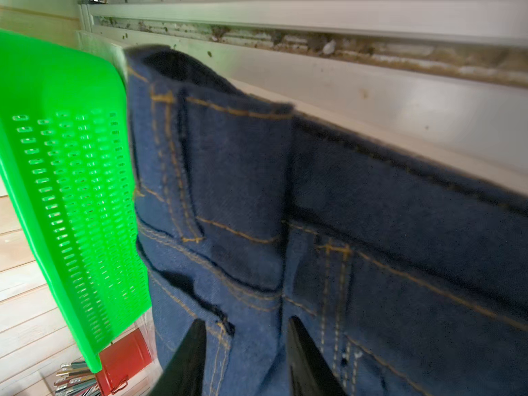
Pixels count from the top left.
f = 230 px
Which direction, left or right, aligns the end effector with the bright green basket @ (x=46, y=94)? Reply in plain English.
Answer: Easy: left.
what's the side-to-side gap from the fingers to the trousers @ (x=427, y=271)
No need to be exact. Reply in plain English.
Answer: For the trousers: 6 cm right.
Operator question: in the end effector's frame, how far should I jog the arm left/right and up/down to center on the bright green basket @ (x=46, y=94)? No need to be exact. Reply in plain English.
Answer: Move the gripper 14 cm left and 8 cm up.
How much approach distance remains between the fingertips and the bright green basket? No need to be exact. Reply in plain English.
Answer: Around 12 cm forward.
